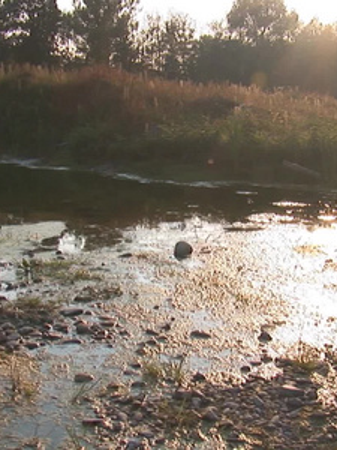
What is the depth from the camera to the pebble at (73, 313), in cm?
618.8
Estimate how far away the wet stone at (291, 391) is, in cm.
457.8
